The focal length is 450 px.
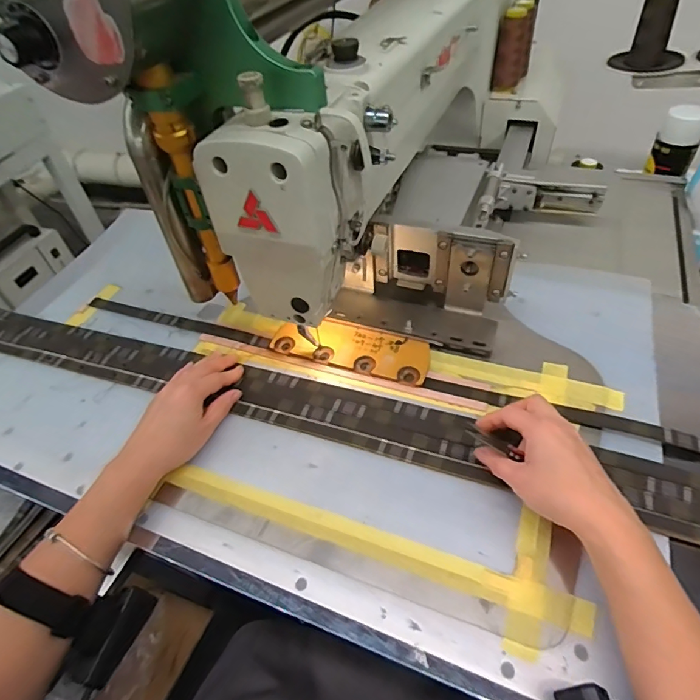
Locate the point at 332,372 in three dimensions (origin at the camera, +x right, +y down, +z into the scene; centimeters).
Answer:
(-1.9, 2.5, 50.4)

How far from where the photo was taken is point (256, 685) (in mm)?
547

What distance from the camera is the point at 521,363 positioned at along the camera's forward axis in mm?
498

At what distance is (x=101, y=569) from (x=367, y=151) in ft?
1.29

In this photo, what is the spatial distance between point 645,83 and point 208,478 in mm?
930

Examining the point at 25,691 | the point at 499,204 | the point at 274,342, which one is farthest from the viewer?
the point at 499,204

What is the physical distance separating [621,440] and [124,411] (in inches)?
20.01

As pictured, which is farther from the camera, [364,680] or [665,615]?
[364,680]

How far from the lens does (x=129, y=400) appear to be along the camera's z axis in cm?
50.3

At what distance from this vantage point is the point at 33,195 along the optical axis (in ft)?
6.78

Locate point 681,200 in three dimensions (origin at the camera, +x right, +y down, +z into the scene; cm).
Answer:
(51.5, -23.2, 70.3)

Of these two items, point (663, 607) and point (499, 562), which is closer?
point (663, 607)

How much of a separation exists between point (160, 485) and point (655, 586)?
15.55 inches

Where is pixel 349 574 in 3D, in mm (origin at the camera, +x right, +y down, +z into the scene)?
(0, 182, 367)

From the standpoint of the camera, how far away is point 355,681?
1.873 ft

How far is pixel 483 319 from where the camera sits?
522 mm

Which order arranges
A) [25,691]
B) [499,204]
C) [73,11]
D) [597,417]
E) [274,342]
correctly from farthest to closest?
[499,204], [274,342], [597,417], [25,691], [73,11]

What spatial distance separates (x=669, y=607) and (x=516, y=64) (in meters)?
0.79

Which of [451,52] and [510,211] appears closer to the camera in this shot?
[451,52]

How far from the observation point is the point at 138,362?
54.4 centimetres

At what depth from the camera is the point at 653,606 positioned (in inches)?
10.93

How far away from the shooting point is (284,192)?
33.4 cm

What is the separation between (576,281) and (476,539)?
355 mm
